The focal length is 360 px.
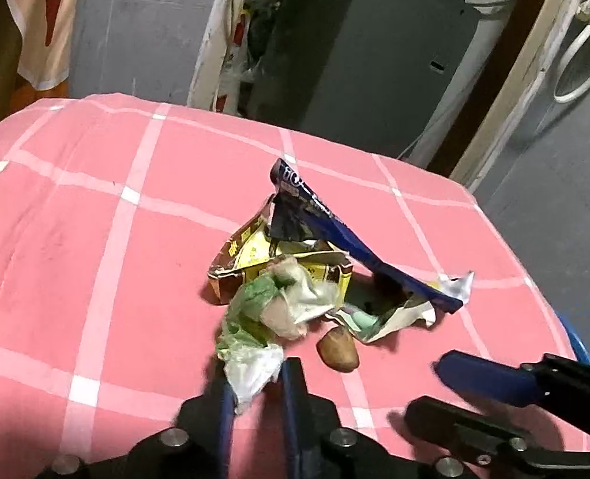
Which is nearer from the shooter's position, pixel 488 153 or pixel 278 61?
pixel 488 153

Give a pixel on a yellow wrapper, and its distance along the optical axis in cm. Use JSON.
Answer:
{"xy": [258, 260], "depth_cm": 14.4}

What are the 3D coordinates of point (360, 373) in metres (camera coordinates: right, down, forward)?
(0.030, 0.059, 0.148)

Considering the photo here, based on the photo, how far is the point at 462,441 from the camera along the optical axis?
0.336ft

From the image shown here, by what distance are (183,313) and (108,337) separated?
0.032 m

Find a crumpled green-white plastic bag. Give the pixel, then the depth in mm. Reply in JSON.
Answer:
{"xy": [258, 335], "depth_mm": 116}

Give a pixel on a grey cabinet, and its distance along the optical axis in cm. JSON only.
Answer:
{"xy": [368, 46], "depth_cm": 92.4}

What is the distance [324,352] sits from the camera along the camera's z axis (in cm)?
14.5

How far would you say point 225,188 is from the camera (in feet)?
0.685

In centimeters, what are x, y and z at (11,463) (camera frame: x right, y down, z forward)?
(-7.9, 6.2, 6.0)

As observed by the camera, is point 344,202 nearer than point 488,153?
Yes

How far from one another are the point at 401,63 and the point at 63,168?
1.095m

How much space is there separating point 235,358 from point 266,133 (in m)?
0.231

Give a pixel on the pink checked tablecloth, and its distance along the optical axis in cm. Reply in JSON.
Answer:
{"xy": [22, 294], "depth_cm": 9.6}

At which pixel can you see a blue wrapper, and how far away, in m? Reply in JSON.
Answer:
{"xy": [345, 242], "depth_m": 0.152}

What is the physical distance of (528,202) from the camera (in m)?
0.821

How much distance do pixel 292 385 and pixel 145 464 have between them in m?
0.050

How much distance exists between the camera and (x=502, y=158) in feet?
2.778

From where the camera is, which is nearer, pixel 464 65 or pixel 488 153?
pixel 488 153

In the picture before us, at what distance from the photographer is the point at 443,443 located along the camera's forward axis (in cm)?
11.3

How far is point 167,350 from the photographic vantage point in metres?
0.118

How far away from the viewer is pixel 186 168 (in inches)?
8.01
